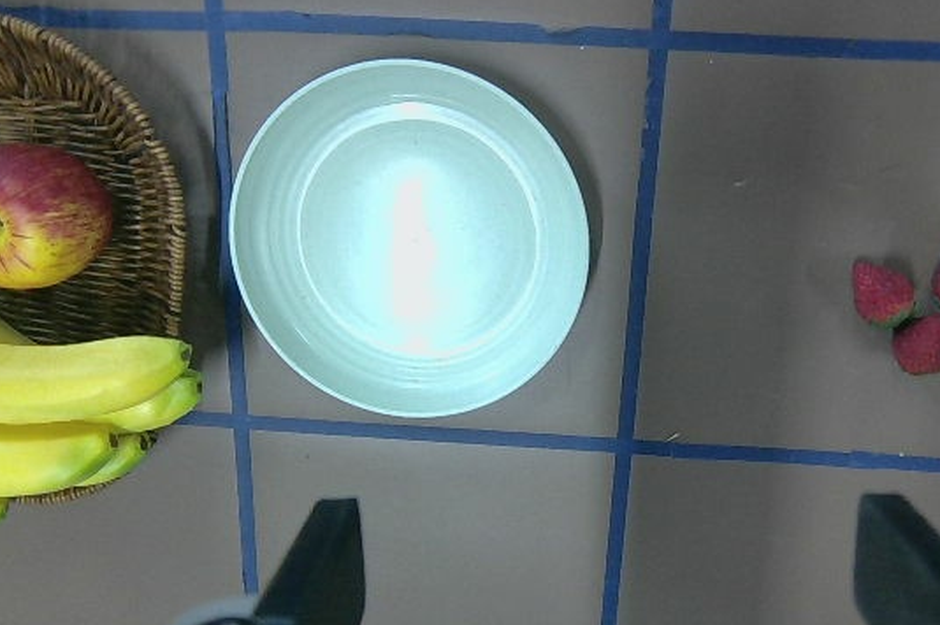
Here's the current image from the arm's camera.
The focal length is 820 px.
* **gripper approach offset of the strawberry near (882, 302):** 29.3cm
